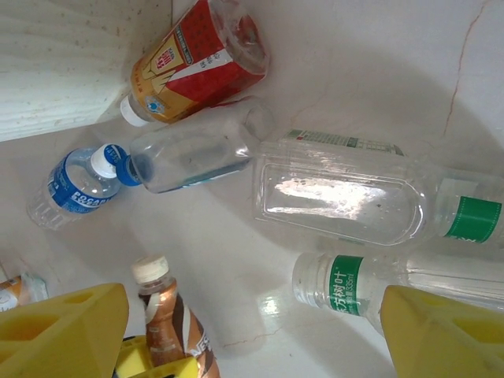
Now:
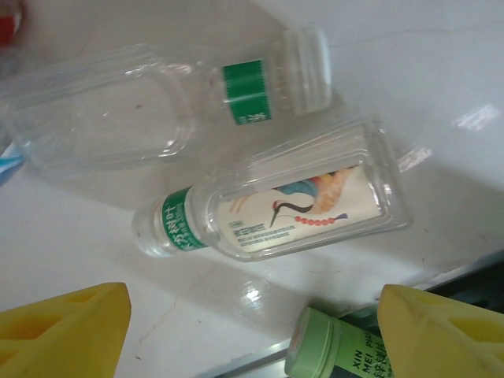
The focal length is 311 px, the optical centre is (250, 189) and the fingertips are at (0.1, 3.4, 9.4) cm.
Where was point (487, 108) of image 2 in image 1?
out of view
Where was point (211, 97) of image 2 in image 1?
[436, 212]
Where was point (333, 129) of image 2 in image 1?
out of view
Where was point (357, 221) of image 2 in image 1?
out of view
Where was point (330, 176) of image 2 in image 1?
out of view
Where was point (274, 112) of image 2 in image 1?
[487, 242]
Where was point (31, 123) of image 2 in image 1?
[277, 182]
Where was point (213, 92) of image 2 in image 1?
[439, 209]
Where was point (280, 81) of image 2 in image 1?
out of view
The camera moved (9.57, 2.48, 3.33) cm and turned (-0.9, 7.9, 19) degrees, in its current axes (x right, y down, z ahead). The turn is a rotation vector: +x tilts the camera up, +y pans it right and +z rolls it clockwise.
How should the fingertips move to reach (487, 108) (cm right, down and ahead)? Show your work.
Same point in image 1: out of view, so can't triangulate
Depth by eye ≈ 16.0 cm
Right of the camera ≈ 12.4 cm
Down from the camera ≈ -4.2 cm
Offset = (right, down, depth) - fingertips = (12.4, -4.2, 16.0) - (0.1, 3.4, 9.4) = (12.3, -7.6, 6.6) cm
Between the fingers? no
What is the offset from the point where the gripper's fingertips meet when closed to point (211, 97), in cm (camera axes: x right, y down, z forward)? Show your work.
Same point in image 1: (436, 212)
Lens distortion: small
With the camera's turn undone = (436, 212) rotated by (0.9, -7.9, -19) degrees = (379, 155)
Shift in x = 379 - 211 = 168 px
Pixels from centre = 379 - 250 = 129 px
Depth = (focal length * move right - pixels from centre * move ahead) / shift = (311 * 9.57 - 129 * 3.33) / 168 = (2976.27 - 429.57) / 168 = 2546.7 / 168 = 15.2 cm
Right of the camera = (x - centre x) * depth / focal length = (211 - 250) * 15.2 / 311 = -1.9 cm
Down from the camera = (y - centre y) * depth / focal length = (97 - 189) * 15.2 / 311 = -4.5 cm
Offset = (right, down, depth) - fingertips = (-1.9, -4.5, 15.2) - (0.1, 3.4, 9.4) = (-2.0, -7.9, 5.8) cm
Between the fingers? no
